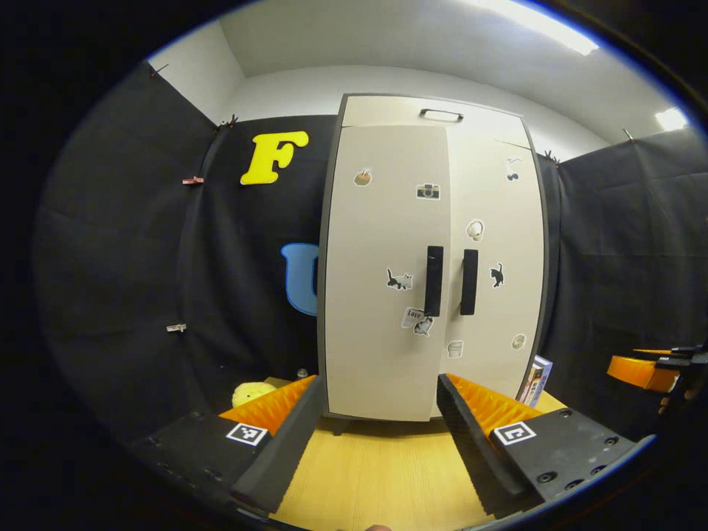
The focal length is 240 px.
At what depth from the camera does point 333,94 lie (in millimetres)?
914

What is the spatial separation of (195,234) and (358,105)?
0.875 metres

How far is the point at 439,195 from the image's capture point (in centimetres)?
41.7

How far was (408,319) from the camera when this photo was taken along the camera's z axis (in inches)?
16.73

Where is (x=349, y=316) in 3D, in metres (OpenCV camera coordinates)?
(-0.011, 0.112, 0.452)

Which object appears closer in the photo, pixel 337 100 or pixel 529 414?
pixel 529 414

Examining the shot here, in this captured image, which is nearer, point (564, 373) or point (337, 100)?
point (564, 373)

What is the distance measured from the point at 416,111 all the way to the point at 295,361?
1100mm

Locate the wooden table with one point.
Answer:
(381, 479)

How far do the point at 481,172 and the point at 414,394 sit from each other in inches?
22.85

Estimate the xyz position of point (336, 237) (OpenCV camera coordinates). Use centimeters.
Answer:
(-3.5, -6.2, 46.5)

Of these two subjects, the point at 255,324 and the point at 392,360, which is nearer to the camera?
the point at 392,360

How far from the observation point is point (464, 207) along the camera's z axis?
17.66 inches

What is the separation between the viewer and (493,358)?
1.389 feet

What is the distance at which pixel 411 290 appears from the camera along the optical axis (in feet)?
1.395

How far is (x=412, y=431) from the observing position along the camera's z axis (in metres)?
0.502

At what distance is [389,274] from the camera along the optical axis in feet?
1.429

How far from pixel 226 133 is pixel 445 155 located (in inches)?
45.00
